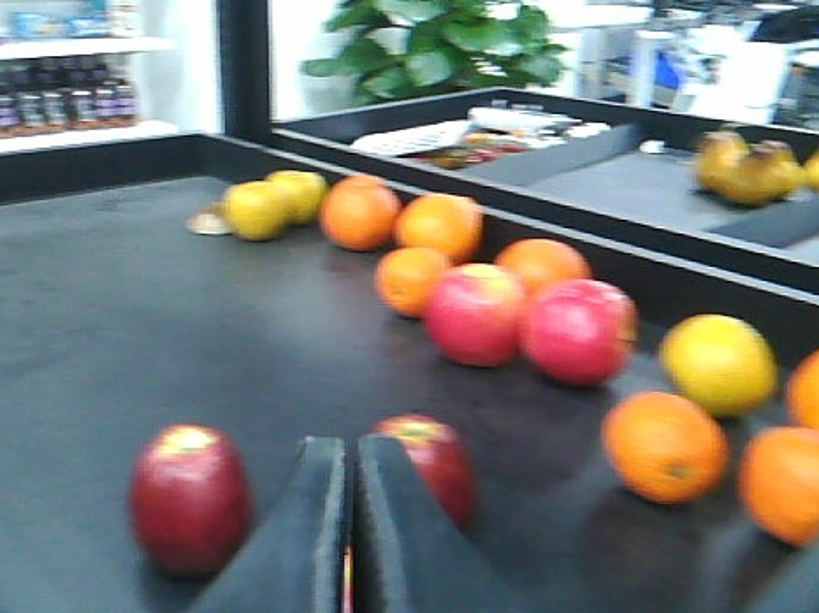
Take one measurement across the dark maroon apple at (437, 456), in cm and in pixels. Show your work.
Real size ≈ 6.9 cm
Edges: (402, 415), (475, 500)
Apparent size = √((475 − 402)² + (500 − 415)²) = 112 px
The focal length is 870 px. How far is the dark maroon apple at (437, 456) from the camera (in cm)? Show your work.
Distance = focal length × real size / apparent size = 870 × 6.9 / 112 = 53.6 cm
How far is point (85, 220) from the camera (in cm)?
122.2
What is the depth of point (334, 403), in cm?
73.1
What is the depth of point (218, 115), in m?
1.495
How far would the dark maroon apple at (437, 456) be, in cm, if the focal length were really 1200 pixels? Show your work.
Distance = focal length × real size / apparent size = 1200 × 6.9 / 112 = 73.9 cm
